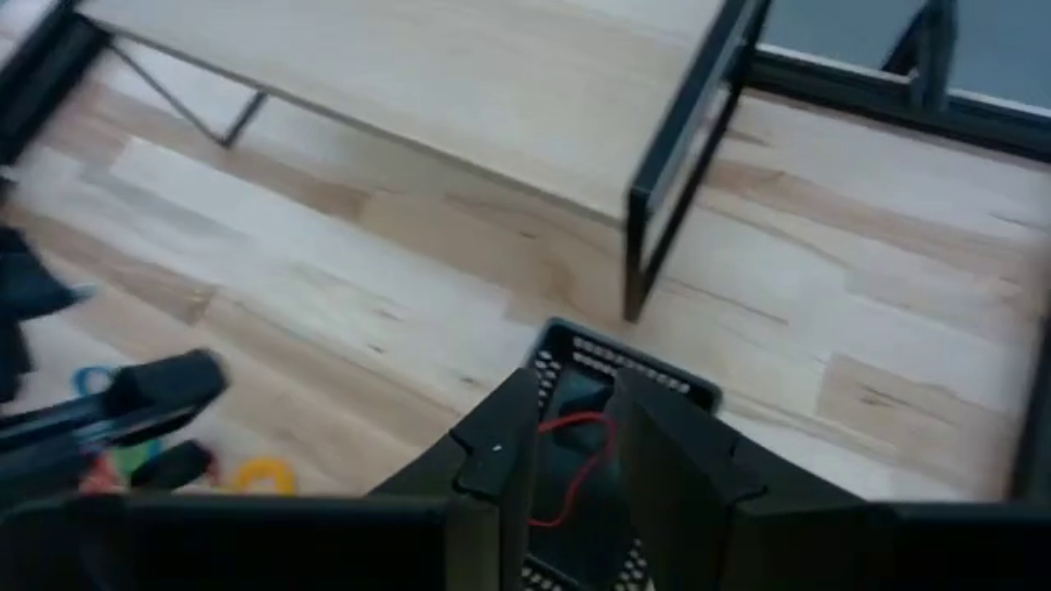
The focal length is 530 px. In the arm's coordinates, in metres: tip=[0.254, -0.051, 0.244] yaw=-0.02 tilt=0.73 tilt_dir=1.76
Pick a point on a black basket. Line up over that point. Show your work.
Black basket: pixel (570, 347)
Going straight down, the gripper lands at: (615, 461)
Gap right in the image: about -0.024 m
Gap up in the image: about 0.069 m
Image right, in the arm's axes = (cos(yaw), sin(yaw)) = (cos(-0.02), sin(-0.02)) = (1.000, -0.020)
Image up, in the arm's axes = (-sin(yaw), cos(yaw)) = (0.020, 1.000)
Move = gap right * image right + gap up * image up = -0.024 * (1.000, -0.020) + 0.069 * (0.020, 1.000) = (-0.023, 0.069) m
Goal = tip + move = (0.254, -0.051) + (-0.023, 0.069) = (0.231, 0.018) m
Length of the move = sqrt((-0.023)^2 + 0.069^2) = 0.073 m
Already lined up (within 0.02 m)? 0.073 >= 0.02, so no
